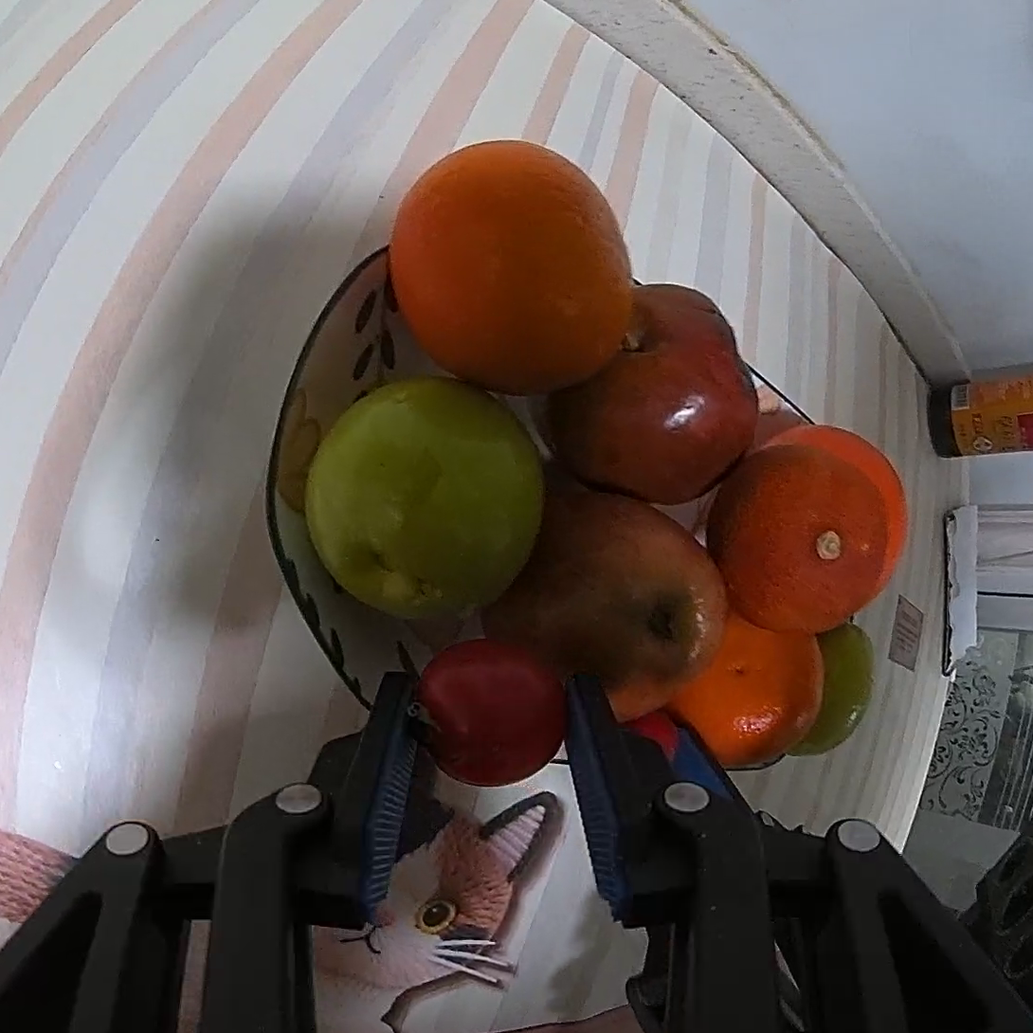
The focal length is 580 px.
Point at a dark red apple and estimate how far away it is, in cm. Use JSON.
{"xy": [658, 395], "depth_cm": 14.0}
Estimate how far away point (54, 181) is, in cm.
11.6
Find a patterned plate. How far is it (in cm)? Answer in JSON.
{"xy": [290, 462], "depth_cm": 12.9}
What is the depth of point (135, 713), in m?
0.135
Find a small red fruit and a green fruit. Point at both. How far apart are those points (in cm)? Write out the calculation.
Small red fruit: pixel (494, 713), depth ≈ 10.9 cm
Green fruit: pixel (423, 495), depth ≈ 11.2 cm
Gap in the image plane ≈ 4.4 cm
Depth gap = 11.2 - 10.9 = 0.3 cm
Total distance = √(gap in the image plane² + depth gap²) = √(4.4² + 0.3²) = 4.4 cm
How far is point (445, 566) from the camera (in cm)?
11.7
